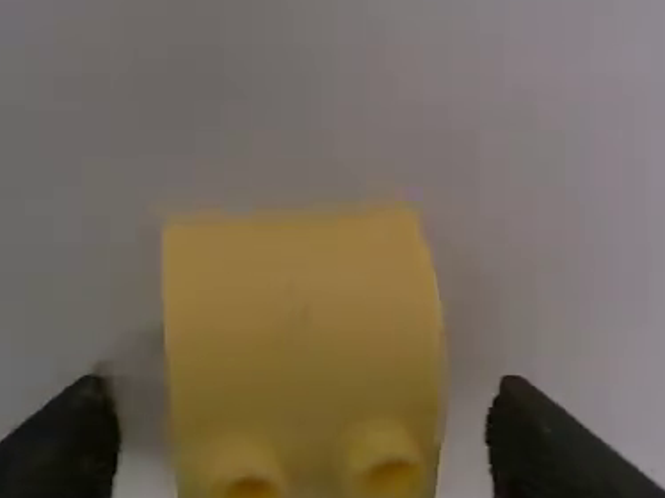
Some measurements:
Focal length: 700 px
how far is the studded yellow block away from the gripper tips
Use cm.
2.5

